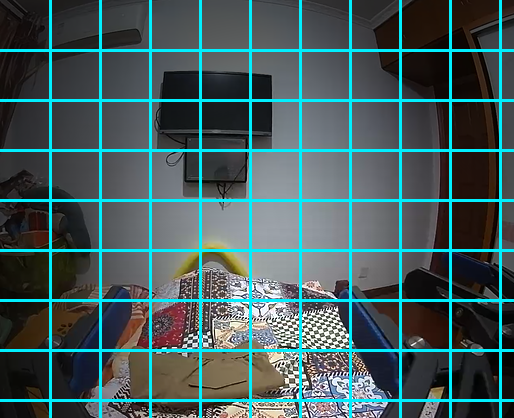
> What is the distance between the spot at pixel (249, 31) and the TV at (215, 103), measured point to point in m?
0.7
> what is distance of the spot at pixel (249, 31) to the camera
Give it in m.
1.6
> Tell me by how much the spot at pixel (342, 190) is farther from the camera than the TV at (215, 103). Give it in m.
0.3
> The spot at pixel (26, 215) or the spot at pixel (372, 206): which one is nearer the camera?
spot at pixel (26, 215)
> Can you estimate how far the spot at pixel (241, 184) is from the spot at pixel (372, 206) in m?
1.1
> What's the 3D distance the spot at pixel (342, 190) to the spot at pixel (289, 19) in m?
1.5
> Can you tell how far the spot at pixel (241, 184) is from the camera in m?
1.7
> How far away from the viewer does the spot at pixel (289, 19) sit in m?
1.6
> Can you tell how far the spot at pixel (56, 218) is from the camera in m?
1.2
